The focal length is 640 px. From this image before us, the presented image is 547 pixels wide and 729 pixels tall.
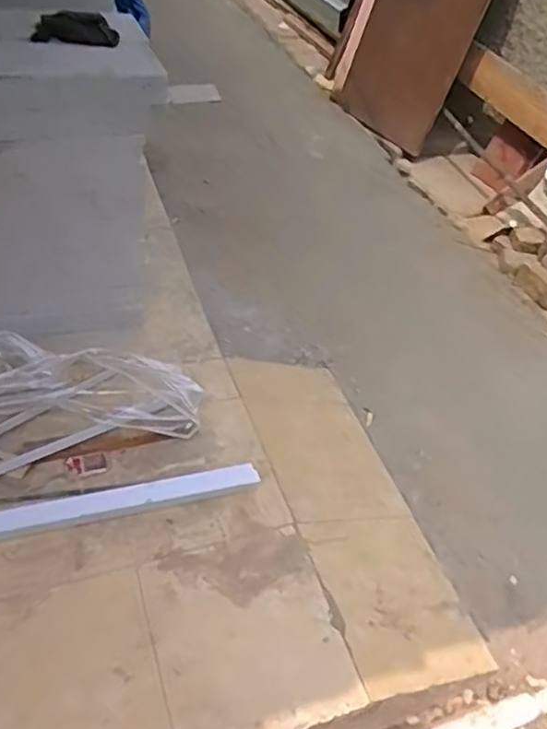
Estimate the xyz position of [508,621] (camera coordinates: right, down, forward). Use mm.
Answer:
(559, 610, 1586)

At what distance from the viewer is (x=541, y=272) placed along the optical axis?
8.225 feet

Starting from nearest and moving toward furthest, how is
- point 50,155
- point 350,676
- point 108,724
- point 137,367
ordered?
point 108,724 < point 350,676 < point 50,155 < point 137,367

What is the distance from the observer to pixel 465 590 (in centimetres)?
161.6

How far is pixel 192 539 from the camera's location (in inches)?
55.92

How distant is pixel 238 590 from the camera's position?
4.487 ft

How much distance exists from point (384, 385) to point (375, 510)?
1.619ft

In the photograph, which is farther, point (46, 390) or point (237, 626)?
point (46, 390)

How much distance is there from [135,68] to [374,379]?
1.158 meters

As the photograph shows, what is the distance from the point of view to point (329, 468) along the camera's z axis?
169.8cm

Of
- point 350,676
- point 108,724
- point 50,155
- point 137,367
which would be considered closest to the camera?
point 108,724

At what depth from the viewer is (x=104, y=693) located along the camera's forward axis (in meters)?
1.183

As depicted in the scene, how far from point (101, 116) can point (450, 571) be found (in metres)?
1.391

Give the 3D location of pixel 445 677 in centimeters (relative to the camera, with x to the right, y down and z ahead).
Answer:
(36.0, 65.4, 139.7)

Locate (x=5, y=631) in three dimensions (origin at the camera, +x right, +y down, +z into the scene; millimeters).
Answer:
(-504, 499, 1216)

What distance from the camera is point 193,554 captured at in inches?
55.21

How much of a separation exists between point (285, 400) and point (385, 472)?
0.338m

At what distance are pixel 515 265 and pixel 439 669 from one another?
1.676 metres

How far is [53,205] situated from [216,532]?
878mm

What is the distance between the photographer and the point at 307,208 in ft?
7.900

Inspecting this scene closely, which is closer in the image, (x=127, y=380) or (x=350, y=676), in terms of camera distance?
(x=350, y=676)

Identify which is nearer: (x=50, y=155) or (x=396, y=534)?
(x=50, y=155)

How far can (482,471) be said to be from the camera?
6.037 feet
